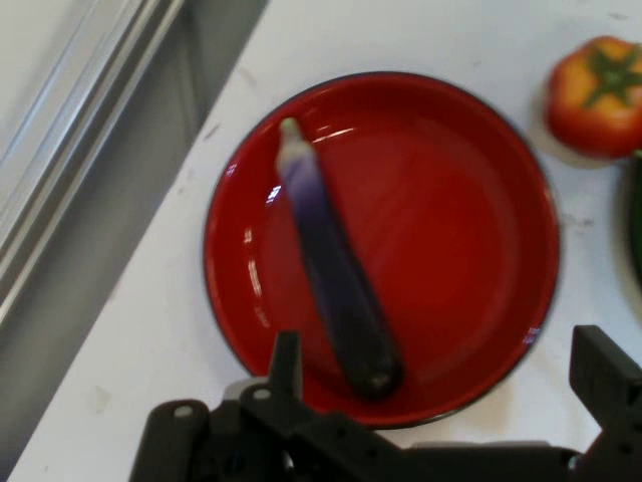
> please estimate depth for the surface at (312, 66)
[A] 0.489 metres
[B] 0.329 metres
[A] 0.489 metres
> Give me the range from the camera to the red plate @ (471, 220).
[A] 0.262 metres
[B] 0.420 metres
[B] 0.420 metres
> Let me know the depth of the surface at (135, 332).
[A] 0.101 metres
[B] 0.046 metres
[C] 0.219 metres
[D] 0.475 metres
[D] 0.475 metres
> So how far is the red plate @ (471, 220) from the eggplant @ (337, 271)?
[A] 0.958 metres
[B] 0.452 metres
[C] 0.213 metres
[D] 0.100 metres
[D] 0.100 metres
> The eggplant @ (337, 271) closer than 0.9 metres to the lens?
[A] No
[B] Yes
[B] Yes
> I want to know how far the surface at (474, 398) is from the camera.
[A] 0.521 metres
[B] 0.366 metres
[B] 0.366 metres
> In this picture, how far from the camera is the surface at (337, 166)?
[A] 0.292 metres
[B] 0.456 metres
[B] 0.456 metres
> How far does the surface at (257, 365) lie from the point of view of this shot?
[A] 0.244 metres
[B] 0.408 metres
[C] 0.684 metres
[B] 0.408 metres
